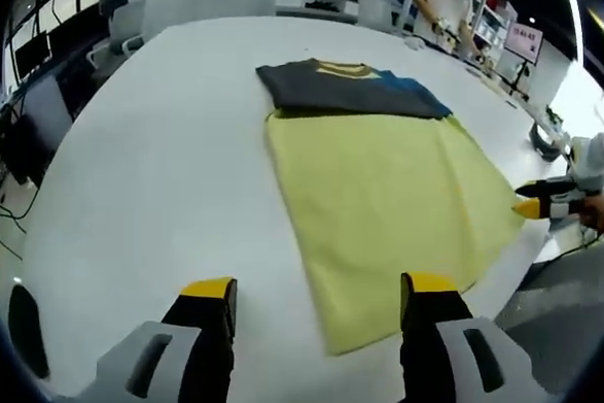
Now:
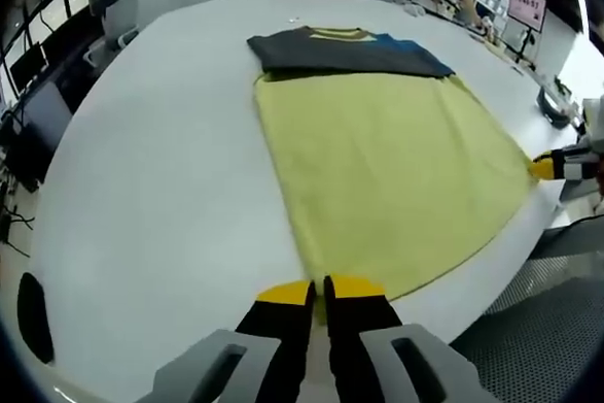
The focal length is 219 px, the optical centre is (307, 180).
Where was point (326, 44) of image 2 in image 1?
[333, 81]
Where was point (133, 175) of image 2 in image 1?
[141, 201]
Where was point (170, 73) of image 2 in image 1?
[178, 95]
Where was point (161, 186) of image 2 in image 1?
[172, 216]
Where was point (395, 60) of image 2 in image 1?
[397, 100]
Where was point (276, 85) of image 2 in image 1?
[287, 122]
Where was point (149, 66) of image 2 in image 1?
[156, 83]
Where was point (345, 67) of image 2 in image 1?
[351, 108]
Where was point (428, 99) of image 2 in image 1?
[427, 142]
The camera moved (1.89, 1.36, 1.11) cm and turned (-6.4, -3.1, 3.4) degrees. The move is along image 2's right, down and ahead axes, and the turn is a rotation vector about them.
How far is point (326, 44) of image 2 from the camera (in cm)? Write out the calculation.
In image 1: (333, 81)
Lens distortion: too large to triangulate
Depth by eye ≈ 30.0 cm
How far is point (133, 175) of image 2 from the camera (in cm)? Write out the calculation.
In image 1: (141, 201)
Lens distortion: too large to triangulate
Depth by eye ≈ 15.1 cm
